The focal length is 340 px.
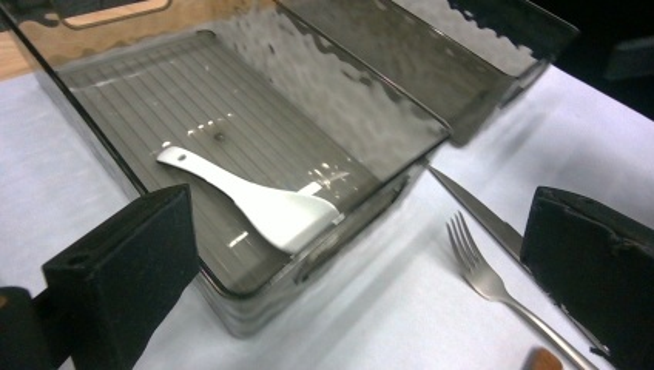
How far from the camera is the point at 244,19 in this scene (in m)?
0.282

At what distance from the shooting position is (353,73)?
0.227 metres

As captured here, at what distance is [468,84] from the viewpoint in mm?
263

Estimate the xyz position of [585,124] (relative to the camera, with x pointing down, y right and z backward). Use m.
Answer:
(-0.067, 0.280, -0.360)

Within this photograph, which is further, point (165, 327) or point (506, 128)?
point (506, 128)

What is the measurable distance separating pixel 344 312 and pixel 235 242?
0.079 metres

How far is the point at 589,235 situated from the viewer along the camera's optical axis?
6.9 centimetres

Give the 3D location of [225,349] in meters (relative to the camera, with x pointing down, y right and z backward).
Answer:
(0.086, -0.053, -0.174)

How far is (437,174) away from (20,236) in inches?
11.04

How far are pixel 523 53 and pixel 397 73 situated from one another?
0.524 ft

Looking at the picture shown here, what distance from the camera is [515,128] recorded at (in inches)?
13.11

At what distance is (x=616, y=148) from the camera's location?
344 millimetres

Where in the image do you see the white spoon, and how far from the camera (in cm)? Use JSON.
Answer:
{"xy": [252, 202], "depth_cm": 21.1}

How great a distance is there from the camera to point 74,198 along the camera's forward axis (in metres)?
0.207

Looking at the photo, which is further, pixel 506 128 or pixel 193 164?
pixel 506 128

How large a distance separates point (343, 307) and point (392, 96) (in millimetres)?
134

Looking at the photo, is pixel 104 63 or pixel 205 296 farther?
pixel 104 63

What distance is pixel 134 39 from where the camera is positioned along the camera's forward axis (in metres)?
0.287
